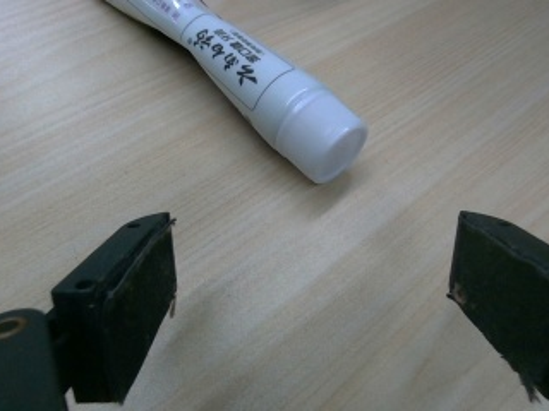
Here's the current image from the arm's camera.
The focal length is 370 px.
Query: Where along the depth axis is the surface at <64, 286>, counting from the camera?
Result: 6.3 cm
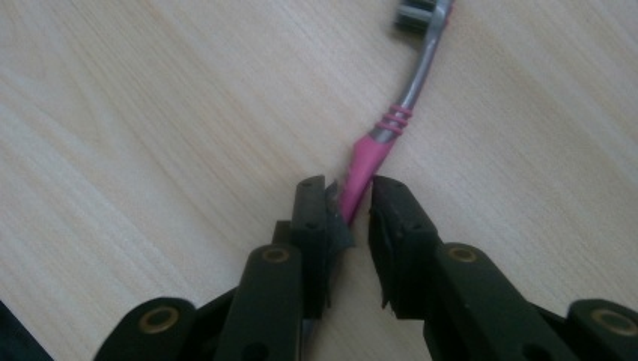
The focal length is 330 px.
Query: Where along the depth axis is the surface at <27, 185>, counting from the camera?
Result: 12.1 cm
